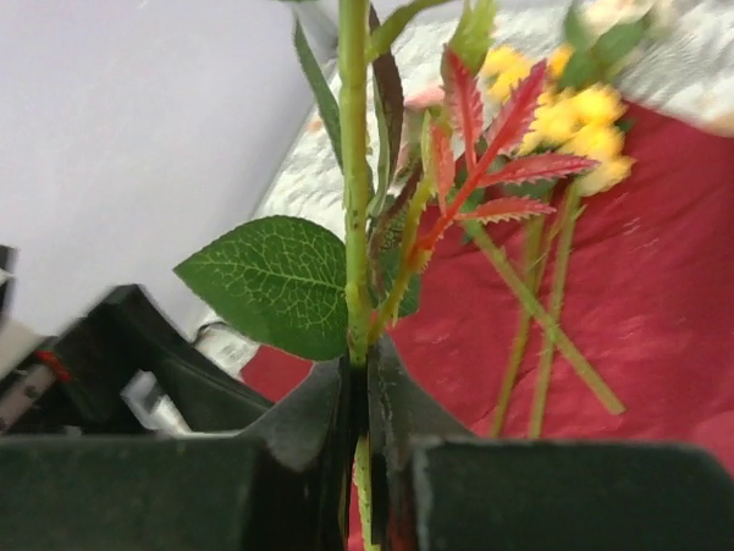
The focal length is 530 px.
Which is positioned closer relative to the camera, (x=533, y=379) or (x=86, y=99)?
(x=533, y=379)

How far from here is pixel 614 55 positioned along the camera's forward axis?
0.52 meters

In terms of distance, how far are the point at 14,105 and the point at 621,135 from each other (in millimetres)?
724

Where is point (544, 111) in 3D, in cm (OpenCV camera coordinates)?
(16.8, -15.5, 50.1)

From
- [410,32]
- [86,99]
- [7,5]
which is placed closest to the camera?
[7,5]

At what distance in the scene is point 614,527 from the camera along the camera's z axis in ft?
0.10

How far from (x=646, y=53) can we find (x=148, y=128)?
66.7 centimetres

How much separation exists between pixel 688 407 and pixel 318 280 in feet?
1.25

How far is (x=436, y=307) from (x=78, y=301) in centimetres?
54.8

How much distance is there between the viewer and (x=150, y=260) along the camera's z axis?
84.1 centimetres

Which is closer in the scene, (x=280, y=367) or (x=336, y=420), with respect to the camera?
(x=336, y=420)

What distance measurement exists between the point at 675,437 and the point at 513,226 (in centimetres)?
24.7

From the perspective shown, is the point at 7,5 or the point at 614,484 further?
the point at 7,5

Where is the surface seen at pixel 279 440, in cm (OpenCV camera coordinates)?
(-1.3, 2.4, 7.5)

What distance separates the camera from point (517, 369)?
0.48 m

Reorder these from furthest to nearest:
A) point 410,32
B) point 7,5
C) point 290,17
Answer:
point 290,17
point 410,32
point 7,5

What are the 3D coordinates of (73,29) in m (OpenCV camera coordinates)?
(-0.392, -0.328, 0.698)

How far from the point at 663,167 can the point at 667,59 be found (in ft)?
0.44

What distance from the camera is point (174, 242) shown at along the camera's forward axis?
0.86 metres

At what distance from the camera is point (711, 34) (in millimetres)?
512

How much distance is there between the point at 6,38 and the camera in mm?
651

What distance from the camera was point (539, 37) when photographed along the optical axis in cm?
64.6

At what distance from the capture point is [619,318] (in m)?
0.44
